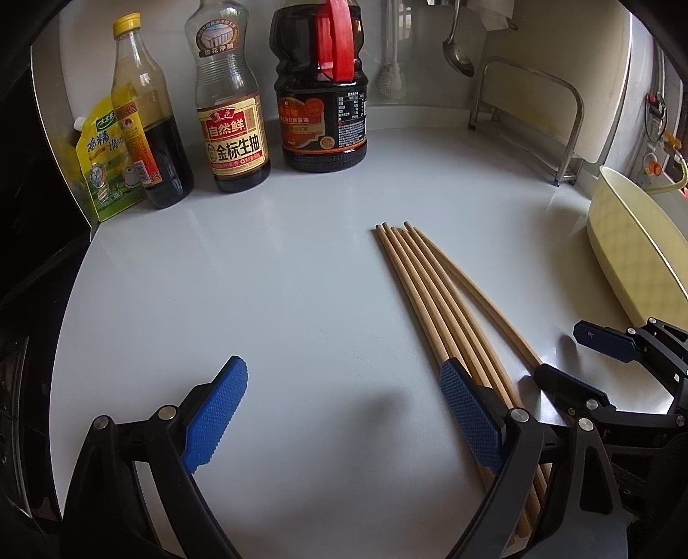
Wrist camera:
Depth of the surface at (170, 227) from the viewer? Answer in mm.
226 millimetres or so.
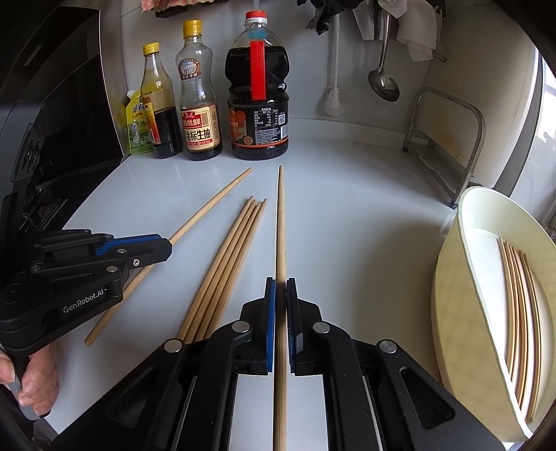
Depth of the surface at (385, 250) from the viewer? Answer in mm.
204 millimetres or so.
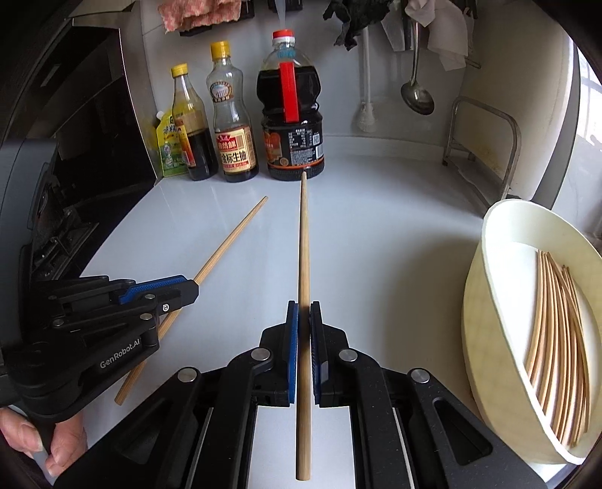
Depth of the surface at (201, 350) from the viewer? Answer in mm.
181 millimetres or so.
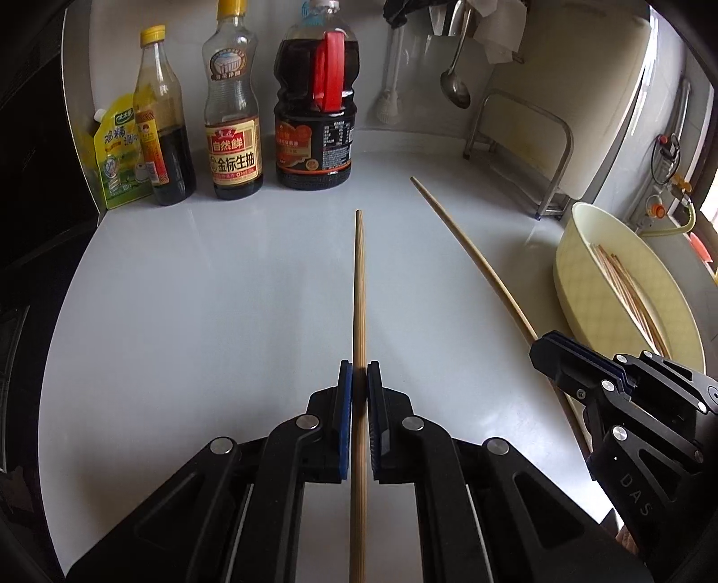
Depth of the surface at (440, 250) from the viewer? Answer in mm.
275 millimetres or so.
